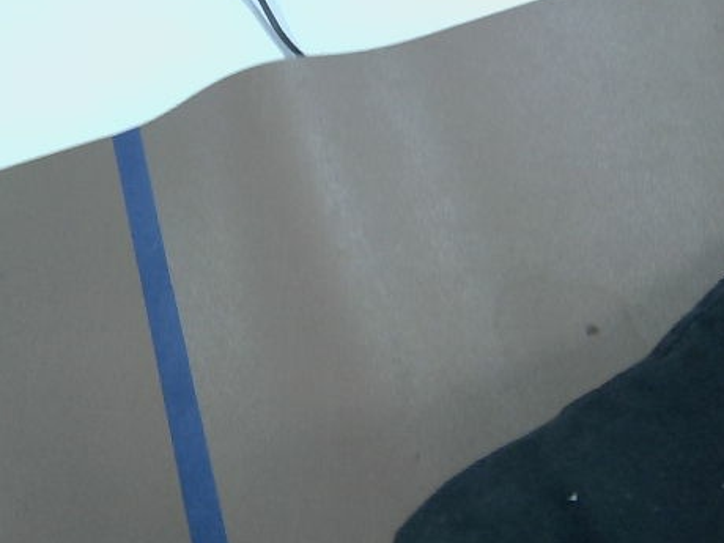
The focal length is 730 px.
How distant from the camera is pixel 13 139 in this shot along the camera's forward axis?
386mm

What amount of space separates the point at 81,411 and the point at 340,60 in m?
0.144

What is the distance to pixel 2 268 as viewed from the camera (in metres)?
0.237

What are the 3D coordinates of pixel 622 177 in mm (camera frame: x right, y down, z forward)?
(82, -30, 231)

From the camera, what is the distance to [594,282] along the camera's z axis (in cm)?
21.9

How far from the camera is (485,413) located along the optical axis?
0.680 ft

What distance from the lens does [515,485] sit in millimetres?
193

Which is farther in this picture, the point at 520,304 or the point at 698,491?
the point at 520,304

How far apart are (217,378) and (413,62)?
0.126m

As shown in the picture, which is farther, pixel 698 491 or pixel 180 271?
pixel 180 271

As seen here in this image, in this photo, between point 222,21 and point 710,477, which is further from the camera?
point 222,21

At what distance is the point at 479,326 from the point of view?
8.54 inches

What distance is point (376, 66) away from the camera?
0.254m

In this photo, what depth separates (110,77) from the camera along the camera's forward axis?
396mm

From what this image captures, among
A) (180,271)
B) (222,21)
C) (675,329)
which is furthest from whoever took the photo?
(222,21)

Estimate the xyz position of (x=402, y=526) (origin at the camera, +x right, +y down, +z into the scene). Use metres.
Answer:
(0.011, 0.068, 0.198)

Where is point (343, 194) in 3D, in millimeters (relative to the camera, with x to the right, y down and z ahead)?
(-6, -25, 237)

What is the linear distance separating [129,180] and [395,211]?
9.1 cm

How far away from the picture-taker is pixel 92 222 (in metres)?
0.241

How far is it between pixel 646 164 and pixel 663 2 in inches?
2.57

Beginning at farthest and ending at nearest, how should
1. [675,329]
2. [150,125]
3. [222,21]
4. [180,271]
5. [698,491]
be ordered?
[222,21]
[150,125]
[180,271]
[675,329]
[698,491]

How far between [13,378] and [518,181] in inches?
6.65

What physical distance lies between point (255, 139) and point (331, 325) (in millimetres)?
71
